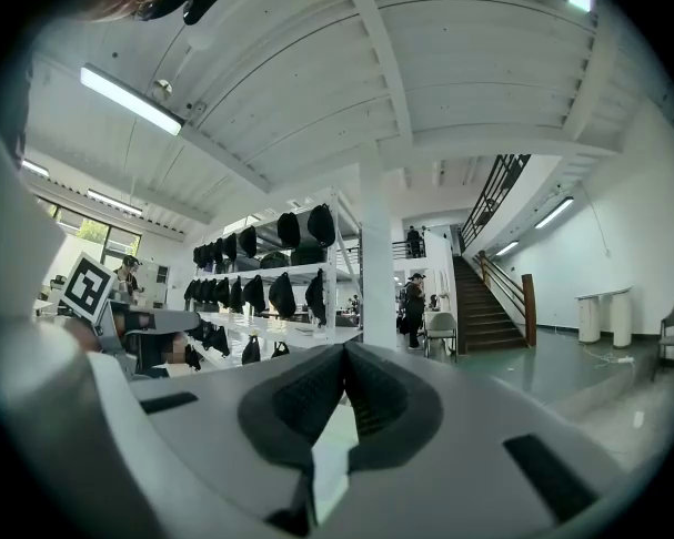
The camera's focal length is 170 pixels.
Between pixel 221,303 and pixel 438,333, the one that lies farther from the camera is pixel 438,333.
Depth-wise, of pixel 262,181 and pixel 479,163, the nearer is pixel 262,181.
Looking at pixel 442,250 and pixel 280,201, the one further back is pixel 442,250.
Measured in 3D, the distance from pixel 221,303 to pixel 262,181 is 1.65 metres.
